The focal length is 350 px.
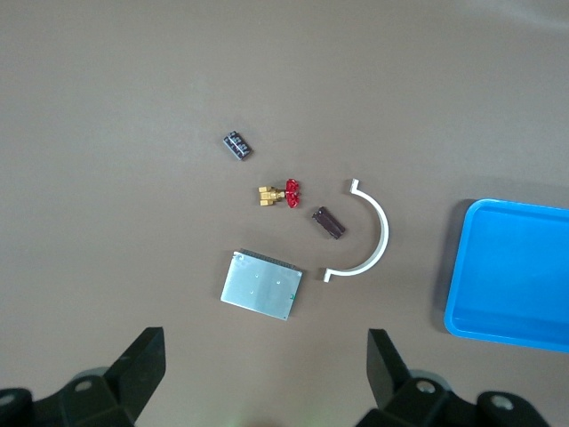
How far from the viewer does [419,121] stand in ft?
2.058

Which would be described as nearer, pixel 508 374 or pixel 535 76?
pixel 535 76

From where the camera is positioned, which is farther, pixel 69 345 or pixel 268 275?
pixel 69 345

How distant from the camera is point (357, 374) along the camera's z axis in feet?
2.265

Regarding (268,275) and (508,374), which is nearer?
(268,275)

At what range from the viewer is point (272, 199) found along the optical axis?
632mm

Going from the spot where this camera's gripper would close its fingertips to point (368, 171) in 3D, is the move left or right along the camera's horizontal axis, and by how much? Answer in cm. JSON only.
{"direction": "right", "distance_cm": 16.1}

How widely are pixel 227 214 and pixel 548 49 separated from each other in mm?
648

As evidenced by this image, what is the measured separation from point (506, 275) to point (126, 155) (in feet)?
2.490

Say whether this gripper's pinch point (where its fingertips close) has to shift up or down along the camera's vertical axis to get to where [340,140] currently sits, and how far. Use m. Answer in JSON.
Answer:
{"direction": "up", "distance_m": 0.204}

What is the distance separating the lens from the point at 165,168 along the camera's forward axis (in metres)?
0.651

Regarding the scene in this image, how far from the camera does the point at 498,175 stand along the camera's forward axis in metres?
0.635

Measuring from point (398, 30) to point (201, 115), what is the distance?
38.6 cm

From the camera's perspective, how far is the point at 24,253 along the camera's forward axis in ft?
2.227

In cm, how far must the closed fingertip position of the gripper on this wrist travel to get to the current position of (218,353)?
58.5

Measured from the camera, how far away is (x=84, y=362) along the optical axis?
0.704 metres

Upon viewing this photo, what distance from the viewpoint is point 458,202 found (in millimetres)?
643

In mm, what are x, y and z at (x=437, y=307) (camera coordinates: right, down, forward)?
(294, 176, 669)

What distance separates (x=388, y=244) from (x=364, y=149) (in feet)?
0.603

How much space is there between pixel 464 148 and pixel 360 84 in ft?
0.735

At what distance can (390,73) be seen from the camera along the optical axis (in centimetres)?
61.8

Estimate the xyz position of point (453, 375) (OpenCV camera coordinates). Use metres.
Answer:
(0.334, 0.318, 0.685)

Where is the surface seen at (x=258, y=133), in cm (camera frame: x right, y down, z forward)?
(-5.4, -15.4, 63.9)

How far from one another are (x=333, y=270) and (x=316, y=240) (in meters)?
0.065

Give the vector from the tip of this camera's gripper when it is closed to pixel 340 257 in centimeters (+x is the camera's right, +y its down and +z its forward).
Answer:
(11.2, 1.5, 49.9)
